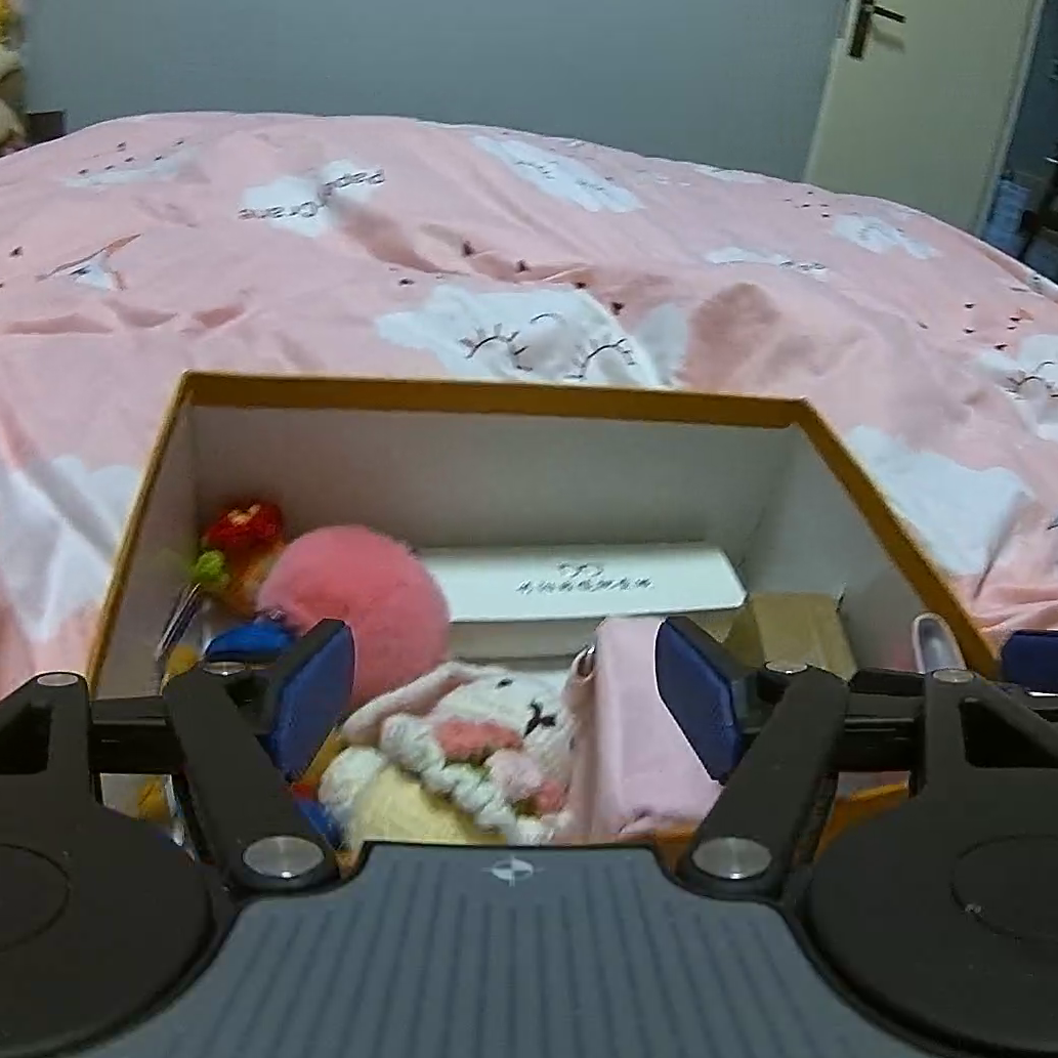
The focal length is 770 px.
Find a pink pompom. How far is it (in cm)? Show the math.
Location: (356, 587)
Edge pixels: (296, 539), (427, 674)
Size in the image = √((427 - 296)² + (674 - 539)²) = 188 px
True size ≈ 7.5 cm
Depth = focal length × true size / size in the image = 770 × 7.5 / 188 = 30.7 cm
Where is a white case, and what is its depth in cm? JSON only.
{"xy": [589, 587], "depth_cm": 35.4}
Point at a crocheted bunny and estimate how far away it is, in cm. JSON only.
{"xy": [474, 742], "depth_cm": 21.6}
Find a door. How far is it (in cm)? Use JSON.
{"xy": [915, 5], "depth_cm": 179.9}
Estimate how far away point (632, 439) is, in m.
0.356
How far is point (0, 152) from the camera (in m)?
1.636
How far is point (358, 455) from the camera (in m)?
0.335
